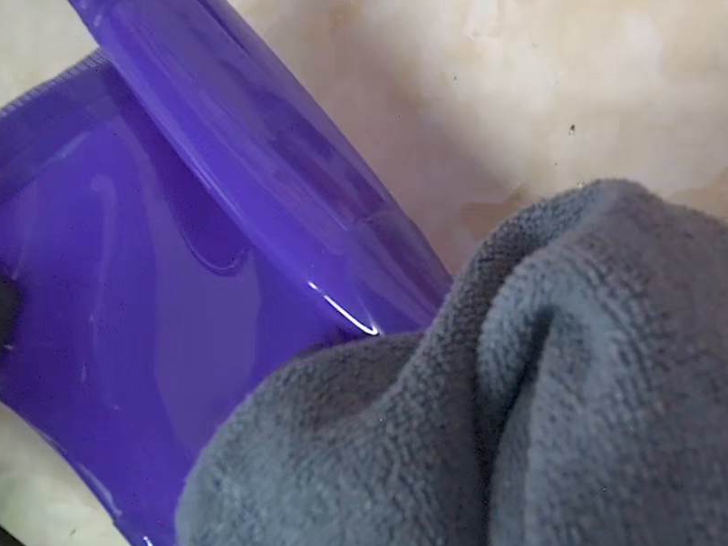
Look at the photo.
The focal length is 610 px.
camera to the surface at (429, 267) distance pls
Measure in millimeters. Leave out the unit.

188

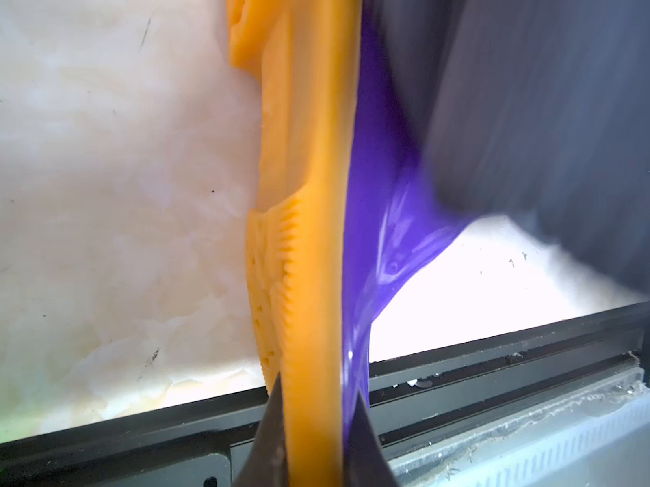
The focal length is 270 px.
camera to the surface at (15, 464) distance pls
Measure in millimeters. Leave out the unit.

104

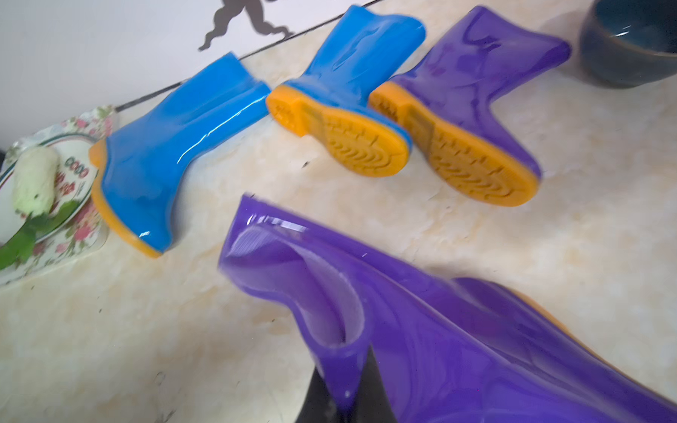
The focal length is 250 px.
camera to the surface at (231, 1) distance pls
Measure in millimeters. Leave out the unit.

468

